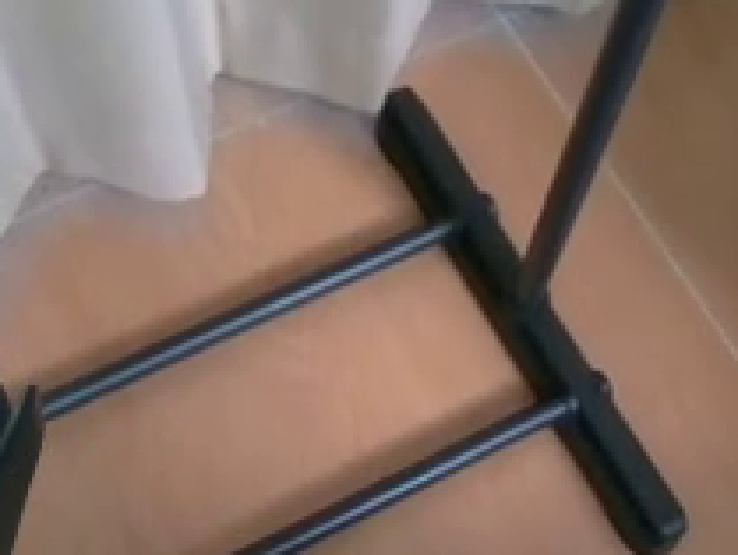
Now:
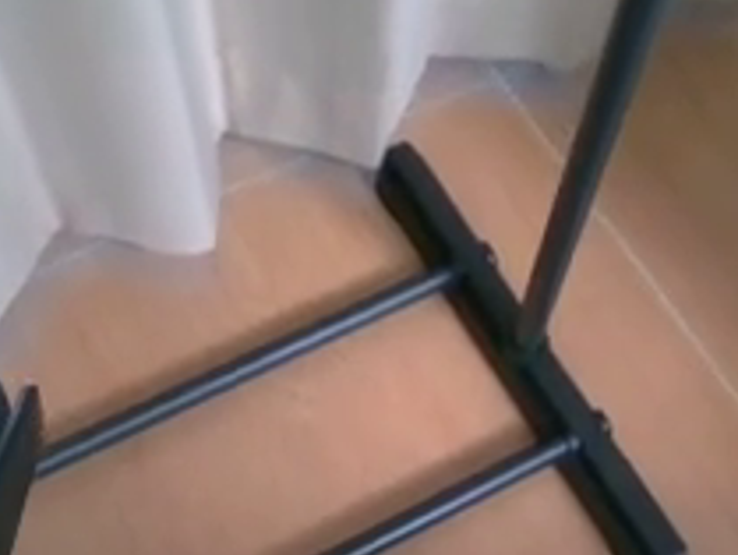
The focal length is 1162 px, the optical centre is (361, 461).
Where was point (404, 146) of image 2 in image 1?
[405, 91]
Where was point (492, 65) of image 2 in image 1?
[497, 7]
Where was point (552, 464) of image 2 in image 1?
[549, 426]
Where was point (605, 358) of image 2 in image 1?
[606, 316]
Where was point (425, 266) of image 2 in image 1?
[424, 218]
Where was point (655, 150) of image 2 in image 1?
[663, 100]
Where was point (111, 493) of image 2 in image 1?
[98, 448]
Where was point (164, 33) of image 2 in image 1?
out of view
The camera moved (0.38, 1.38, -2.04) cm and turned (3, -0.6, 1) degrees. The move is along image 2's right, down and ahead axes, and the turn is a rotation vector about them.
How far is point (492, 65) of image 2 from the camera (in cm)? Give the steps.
In image 1: (497, 7)
Lens distortion: small
Corrected for the turn = (497, 7) rotated by (-3, 0.6, -1) degrees = (499, 73)
Disparity in y = 73 − 65 = 8 px, too small to triangulate
Depth ≈ 99.5 cm
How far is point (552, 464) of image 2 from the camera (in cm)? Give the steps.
In image 1: (549, 426)
Lens distortion: small
Corrected for the turn = (549, 426) rotated by (-3, 0.6, -1) degrees = (561, 483)
Disparity in y = 483 − 464 = 19 px
Pixels from centre = 483 − 461 = 22 px
Depth = (focal length × move down − pixels from centre × move ahead) ÷ disparity = (1162 × 1.38 − 22 × (-2.04)) ÷ 19 = (1603.56 − (-44.88)) ÷ 19 = 1648.44 ÷ 19 = 86.8 cm
